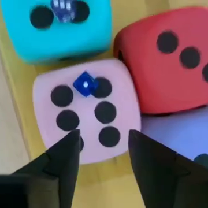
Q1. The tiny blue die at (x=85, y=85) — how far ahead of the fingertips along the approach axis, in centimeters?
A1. 3.2

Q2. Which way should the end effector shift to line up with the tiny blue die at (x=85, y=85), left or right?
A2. left

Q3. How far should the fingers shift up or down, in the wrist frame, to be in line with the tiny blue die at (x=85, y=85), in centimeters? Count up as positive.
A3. +2.3

